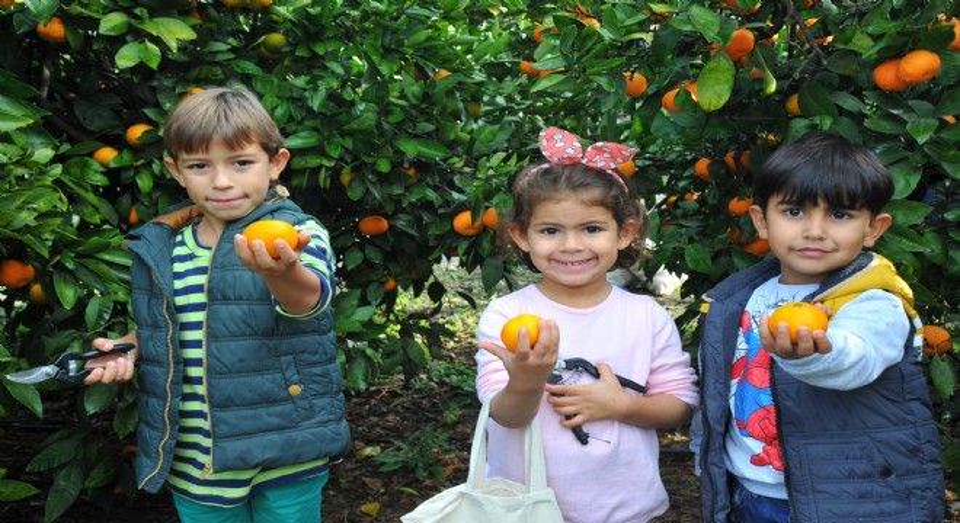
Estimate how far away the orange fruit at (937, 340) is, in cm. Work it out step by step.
Edges: (931, 325), (931, 356)
Actual size ~ 7.6 cm
Size in the image = 356 - 325 = 31 px
Focal length ~ 940 px
Distance = focal length * actual size / size in the image = 940 * 7.6 / 31 = 230.5 cm
